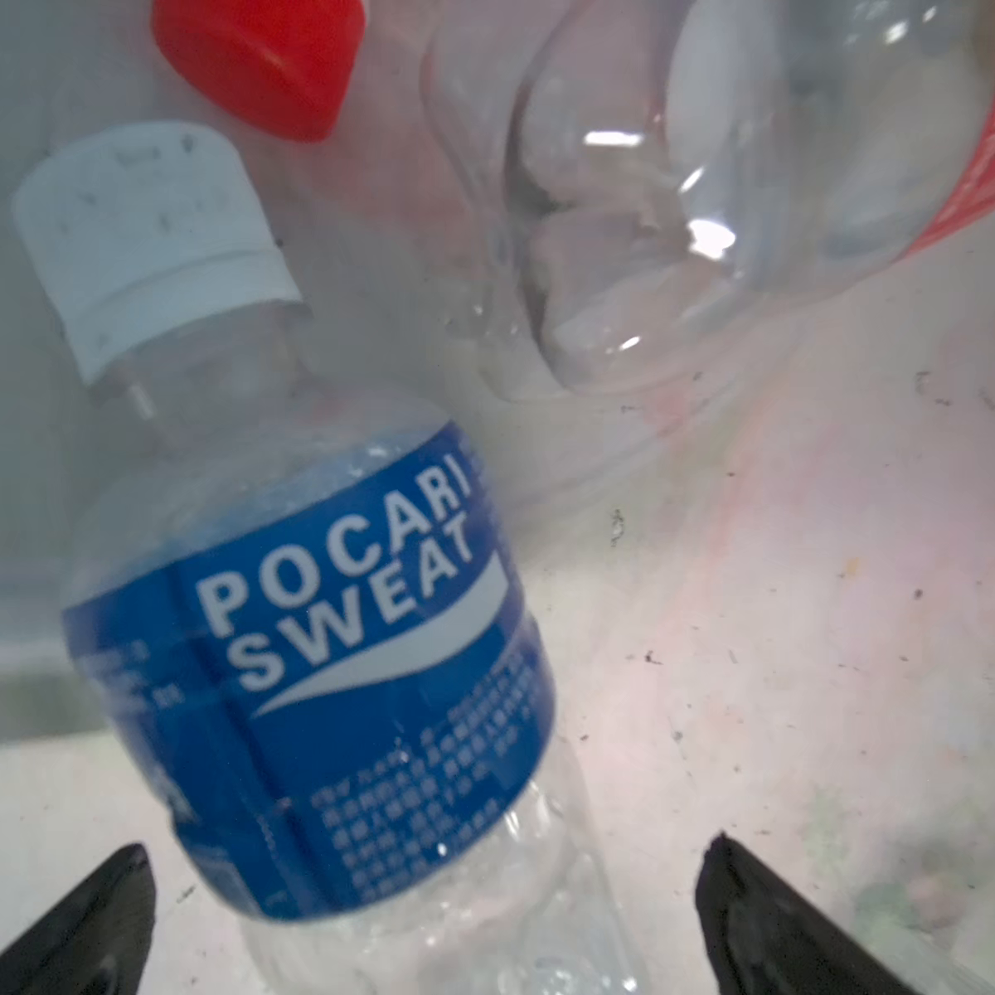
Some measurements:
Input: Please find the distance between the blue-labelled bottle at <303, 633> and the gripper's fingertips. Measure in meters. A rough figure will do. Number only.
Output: 0.05
